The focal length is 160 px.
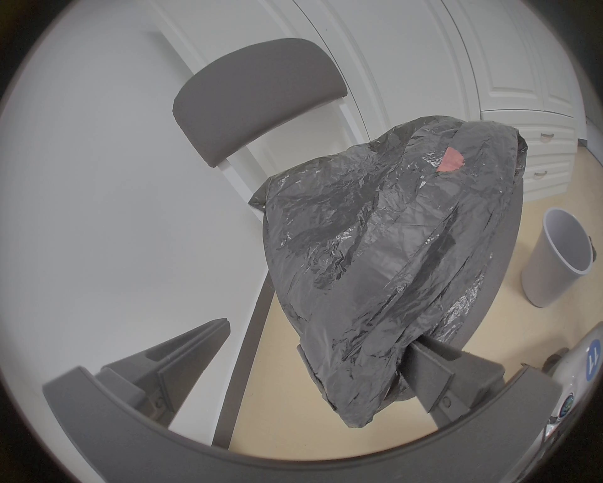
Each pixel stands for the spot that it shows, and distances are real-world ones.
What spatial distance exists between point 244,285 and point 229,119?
646 millimetres

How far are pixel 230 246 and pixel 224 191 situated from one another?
246mm

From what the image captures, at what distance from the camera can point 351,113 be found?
389mm

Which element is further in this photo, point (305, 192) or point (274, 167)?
point (274, 167)

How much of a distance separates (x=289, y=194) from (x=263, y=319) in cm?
69.5

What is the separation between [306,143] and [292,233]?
428mm

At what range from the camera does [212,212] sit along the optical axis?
0.624m

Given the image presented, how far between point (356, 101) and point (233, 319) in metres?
0.891

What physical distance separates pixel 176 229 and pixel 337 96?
633 millimetres

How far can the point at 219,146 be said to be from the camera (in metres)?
0.262

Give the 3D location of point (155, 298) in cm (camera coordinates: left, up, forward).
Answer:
(44.9, -17.2, 38.3)

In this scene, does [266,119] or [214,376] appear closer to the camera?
[266,119]

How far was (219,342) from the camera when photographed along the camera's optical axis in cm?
7.8

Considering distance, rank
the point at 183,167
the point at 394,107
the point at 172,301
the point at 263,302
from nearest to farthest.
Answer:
the point at 394,107, the point at 172,301, the point at 183,167, the point at 263,302

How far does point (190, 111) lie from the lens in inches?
8.49

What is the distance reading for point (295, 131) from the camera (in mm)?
466

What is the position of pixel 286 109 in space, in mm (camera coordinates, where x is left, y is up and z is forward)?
(29, 275, 278)

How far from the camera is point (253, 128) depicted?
0.272 metres

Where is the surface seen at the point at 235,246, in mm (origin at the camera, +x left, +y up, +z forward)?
(297, -17, 709)

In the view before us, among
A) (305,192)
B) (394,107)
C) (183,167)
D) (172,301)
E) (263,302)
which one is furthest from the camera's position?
(263,302)

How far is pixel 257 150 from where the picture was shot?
1.761ft

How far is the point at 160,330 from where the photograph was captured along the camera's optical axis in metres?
0.364
